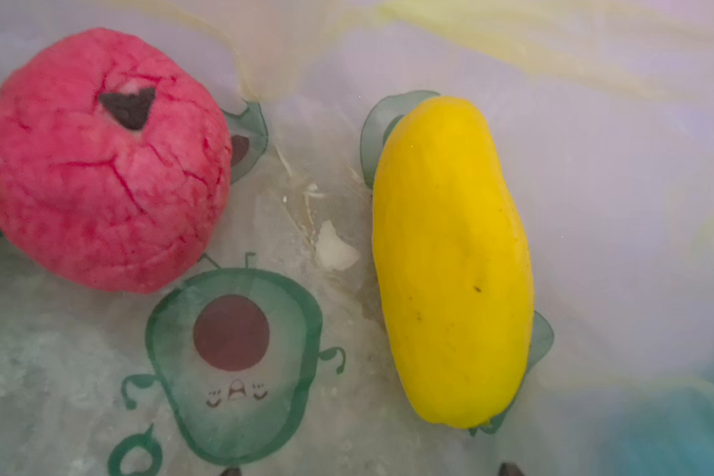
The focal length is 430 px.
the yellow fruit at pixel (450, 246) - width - 5 cm
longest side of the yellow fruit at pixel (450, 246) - 10 cm
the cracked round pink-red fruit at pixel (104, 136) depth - 11 cm
